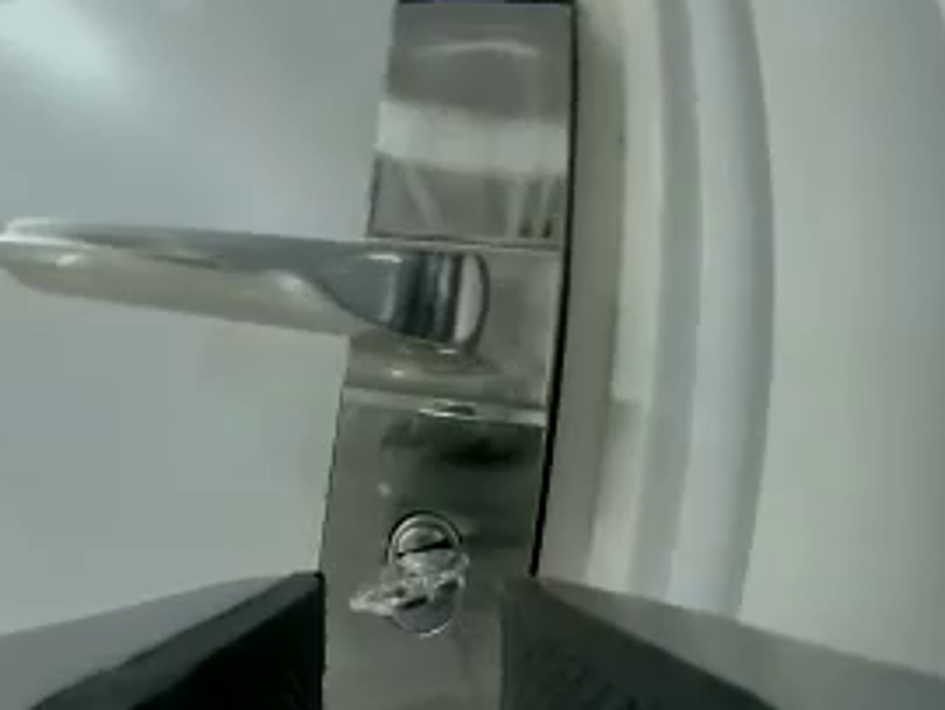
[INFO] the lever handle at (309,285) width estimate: 2 centimeters
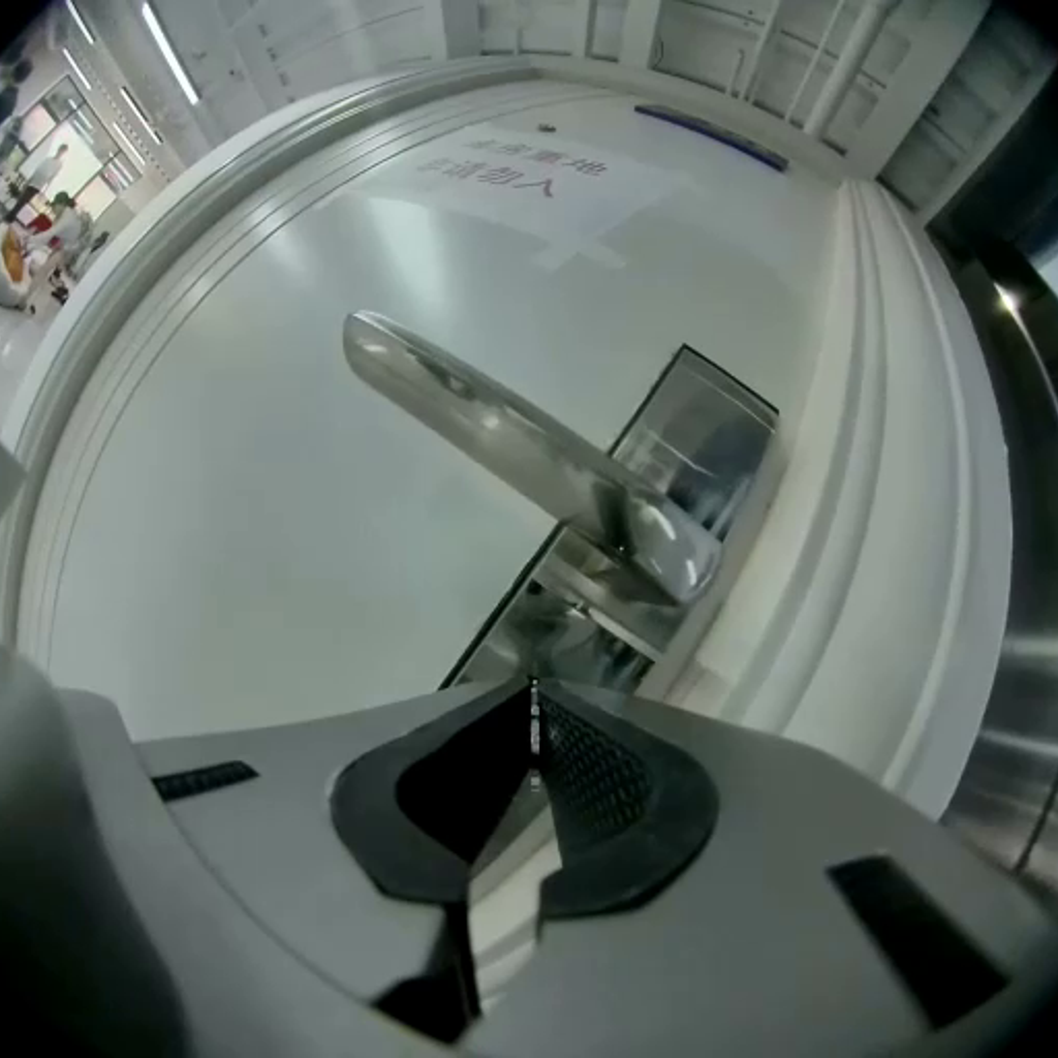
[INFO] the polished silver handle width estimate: 2 centimeters
